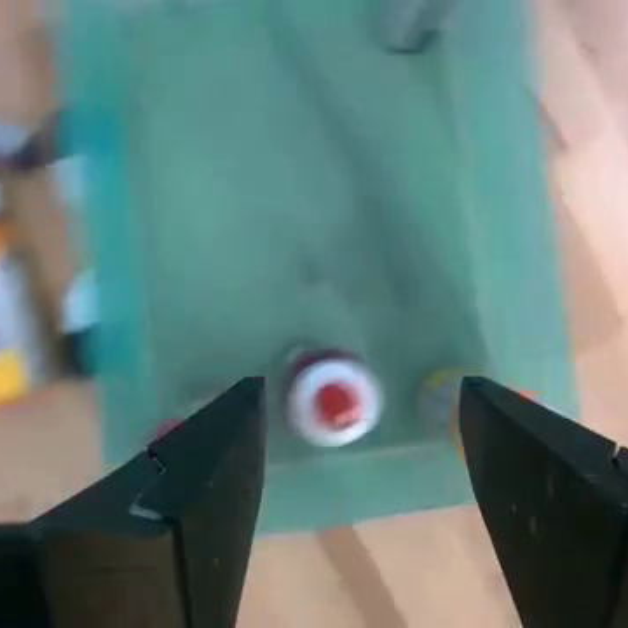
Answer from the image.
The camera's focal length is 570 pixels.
gripper tip distance to the red-capped bottle at (334, 400) (inches): 3
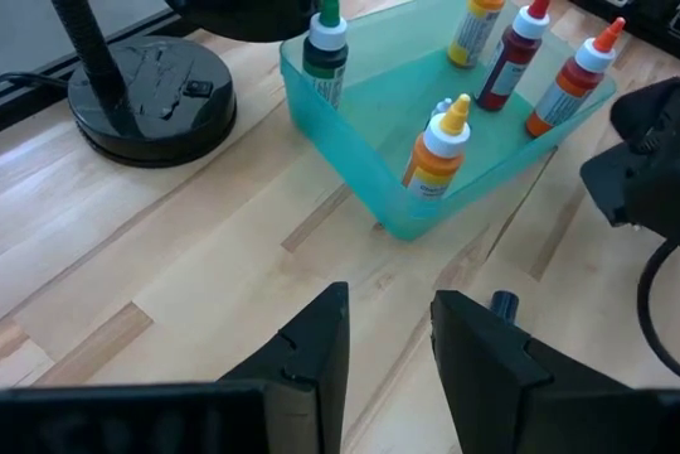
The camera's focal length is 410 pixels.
gripper tip distance to the black round-based stand at (147, 102) (inches): 12
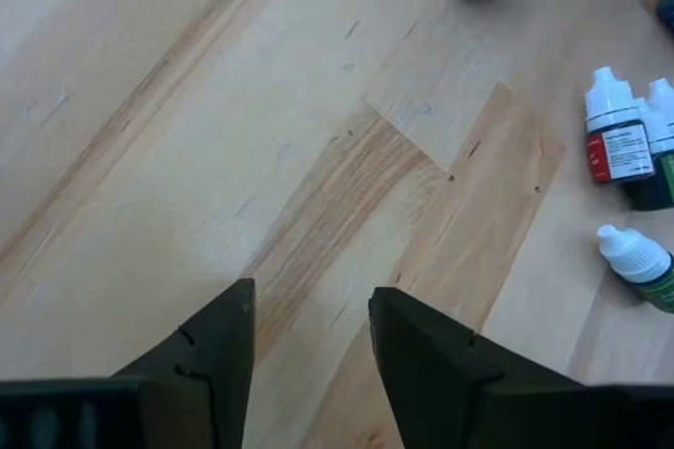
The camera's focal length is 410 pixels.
gripper tip distance to the loose bottles at (625, 140) (inches): 6
